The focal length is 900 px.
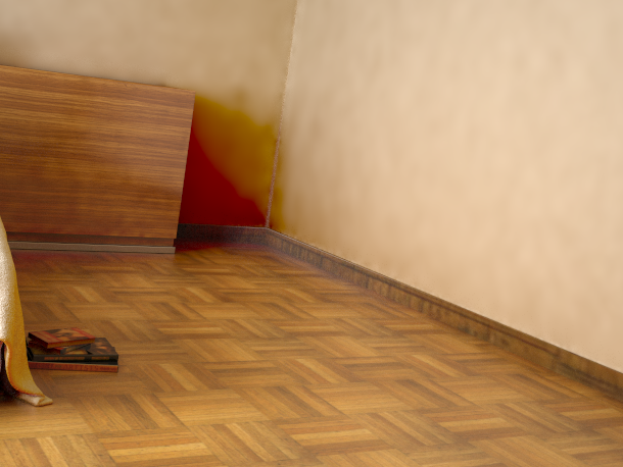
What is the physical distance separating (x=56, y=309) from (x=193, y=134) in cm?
203

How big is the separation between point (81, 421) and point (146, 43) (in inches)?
121

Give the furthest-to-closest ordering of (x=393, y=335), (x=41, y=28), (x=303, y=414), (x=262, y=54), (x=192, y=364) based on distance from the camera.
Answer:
(x=262, y=54)
(x=41, y=28)
(x=393, y=335)
(x=192, y=364)
(x=303, y=414)

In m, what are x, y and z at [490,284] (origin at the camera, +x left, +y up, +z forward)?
(-0.78, -0.22, 3.99)

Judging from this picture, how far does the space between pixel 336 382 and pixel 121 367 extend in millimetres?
713

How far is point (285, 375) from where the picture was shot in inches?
124

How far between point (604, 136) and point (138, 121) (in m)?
2.41

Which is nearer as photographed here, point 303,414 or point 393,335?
point 303,414

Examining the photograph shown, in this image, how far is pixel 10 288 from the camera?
2.47 m

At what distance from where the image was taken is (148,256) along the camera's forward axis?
15.8ft

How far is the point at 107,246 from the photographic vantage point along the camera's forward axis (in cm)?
479

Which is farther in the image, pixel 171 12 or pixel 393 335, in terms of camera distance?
pixel 171 12

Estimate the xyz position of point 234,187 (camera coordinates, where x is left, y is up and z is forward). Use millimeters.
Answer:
(475, 287, 5574)

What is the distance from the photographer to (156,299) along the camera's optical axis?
393 centimetres

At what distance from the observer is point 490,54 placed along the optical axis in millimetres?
4004

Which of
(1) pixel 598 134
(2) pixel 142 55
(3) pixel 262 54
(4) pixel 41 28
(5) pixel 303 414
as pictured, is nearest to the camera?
(5) pixel 303 414

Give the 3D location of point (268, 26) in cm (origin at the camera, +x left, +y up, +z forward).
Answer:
(27, 128, 547)

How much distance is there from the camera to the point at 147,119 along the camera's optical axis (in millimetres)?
4747

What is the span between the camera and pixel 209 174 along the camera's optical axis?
5.47 meters

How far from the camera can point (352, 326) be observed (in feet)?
12.9

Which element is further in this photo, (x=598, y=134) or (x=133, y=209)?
(x=133, y=209)

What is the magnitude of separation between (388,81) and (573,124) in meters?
1.32

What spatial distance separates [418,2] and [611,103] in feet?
4.54
